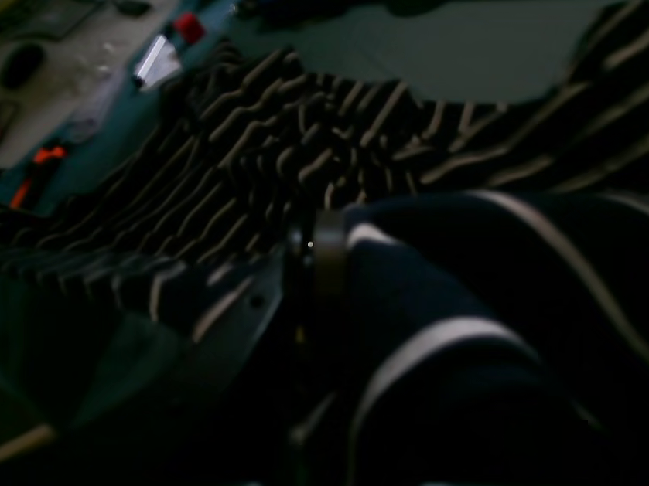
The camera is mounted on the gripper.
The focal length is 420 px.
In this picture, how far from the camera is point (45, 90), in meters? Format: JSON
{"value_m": 0.76}
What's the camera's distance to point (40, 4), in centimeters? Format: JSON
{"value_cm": 101}
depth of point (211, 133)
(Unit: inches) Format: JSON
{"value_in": 18}
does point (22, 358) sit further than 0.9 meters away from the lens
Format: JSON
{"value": false}
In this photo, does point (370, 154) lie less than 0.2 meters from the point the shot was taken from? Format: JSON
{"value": false}
